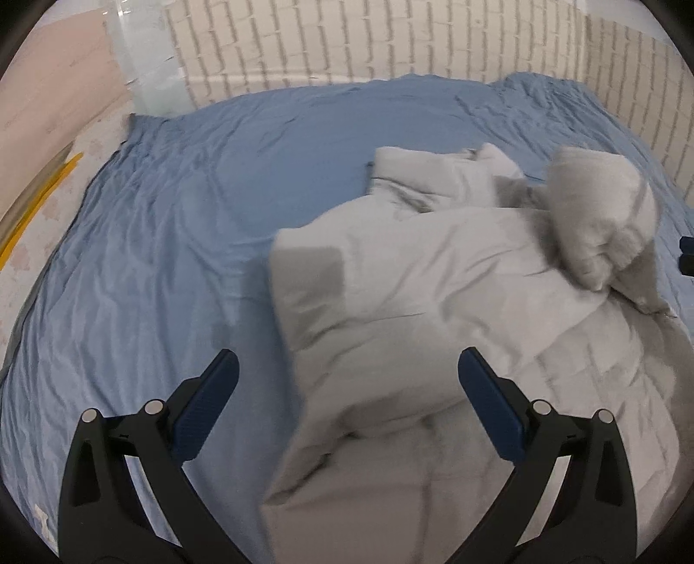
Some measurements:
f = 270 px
What's the camera's distance to point <207, 475>?
[A] 0.17 metres
[B] 0.31 metres
[C] 0.57 metres
[D] 1.04 metres
Answer: A
Point <468, 417> and the blue sheet at <165, 243>: distance?
[A] 0.45 metres
[B] 0.82 metres
[C] 1.51 metres
Answer: A
Distance of point <520, 136> relative to point <246, 204>?
[A] 0.63 metres
[B] 0.40 metres
Answer: A
More than 0.2 metres between the camera and the blue sheet at <165, 243>?
[A] Yes
[B] No
Answer: A
